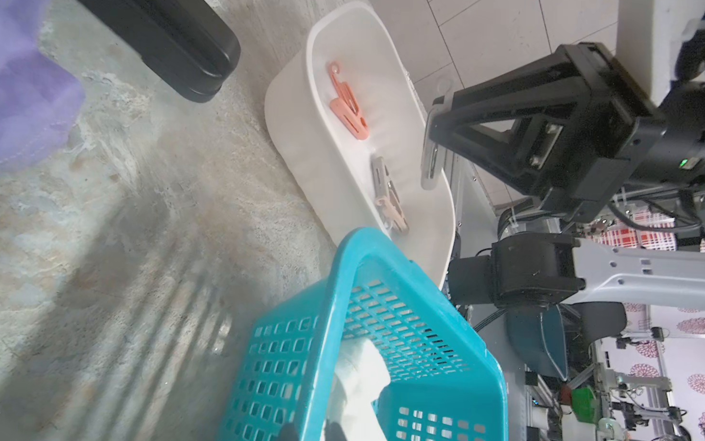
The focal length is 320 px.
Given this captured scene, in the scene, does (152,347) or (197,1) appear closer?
(152,347)

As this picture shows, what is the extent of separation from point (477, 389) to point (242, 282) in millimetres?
239

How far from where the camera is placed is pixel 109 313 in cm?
14.6

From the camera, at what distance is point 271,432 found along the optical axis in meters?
0.143

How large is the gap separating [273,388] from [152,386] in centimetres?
6.7

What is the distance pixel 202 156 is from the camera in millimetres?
206

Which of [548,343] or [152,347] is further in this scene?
[548,343]

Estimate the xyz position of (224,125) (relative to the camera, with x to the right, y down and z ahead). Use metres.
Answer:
(-0.093, -0.062, 0.225)

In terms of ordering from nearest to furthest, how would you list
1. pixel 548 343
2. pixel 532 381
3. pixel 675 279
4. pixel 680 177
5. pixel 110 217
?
1. pixel 110 217
2. pixel 680 177
3. pixel 675 279
4. pixel 532 381
5. pixel 548 343

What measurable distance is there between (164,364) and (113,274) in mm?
54

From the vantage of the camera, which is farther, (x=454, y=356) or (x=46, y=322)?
(x=454, y=356)

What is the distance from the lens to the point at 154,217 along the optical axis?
17.3cm

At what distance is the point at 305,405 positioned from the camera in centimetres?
11.4

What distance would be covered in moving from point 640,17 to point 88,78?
297 mm

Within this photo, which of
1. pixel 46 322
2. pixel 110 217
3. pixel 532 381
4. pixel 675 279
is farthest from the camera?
pixel 532 381

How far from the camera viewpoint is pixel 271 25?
11.31 inches

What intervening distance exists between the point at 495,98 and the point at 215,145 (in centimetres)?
19.6

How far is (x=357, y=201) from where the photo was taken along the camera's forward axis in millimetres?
261

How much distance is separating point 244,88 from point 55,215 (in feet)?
0.512

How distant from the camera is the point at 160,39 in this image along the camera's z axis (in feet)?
0.585

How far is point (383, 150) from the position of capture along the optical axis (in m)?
0.393

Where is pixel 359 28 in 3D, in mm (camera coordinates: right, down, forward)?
(4, -170, 326)

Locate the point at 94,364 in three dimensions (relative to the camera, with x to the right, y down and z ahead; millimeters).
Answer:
(-125, 65, 136)
